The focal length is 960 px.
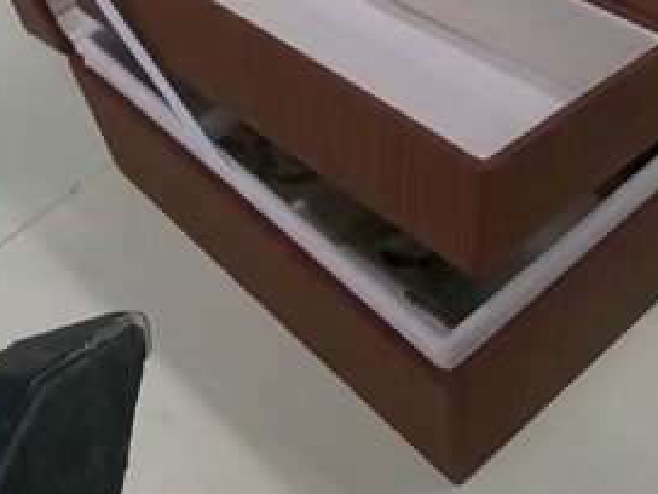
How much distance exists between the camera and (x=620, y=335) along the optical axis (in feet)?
0.862

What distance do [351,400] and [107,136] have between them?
0.126 m

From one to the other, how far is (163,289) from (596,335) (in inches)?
5.33

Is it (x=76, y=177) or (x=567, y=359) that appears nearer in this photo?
(x=567, y=359)

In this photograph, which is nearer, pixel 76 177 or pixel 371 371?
pixel 371 371

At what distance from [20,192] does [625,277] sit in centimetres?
21.4

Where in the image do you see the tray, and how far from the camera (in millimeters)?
(419, 37), 240 millimeters

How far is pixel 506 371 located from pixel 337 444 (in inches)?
2.35

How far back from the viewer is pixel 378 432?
26.0 cm

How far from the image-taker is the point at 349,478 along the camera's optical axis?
0.834 ft

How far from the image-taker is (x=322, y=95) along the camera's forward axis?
19.7 cm

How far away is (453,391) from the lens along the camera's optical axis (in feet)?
0.694

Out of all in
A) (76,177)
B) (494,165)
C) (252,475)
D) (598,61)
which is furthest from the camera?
(76,177)

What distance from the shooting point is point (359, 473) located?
0.836 ft

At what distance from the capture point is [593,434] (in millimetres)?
249

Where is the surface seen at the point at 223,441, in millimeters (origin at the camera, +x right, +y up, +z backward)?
(-29, -54, -268)

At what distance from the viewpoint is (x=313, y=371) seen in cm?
27.6

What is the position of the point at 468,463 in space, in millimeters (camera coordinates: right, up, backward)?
(35, -54, -239)
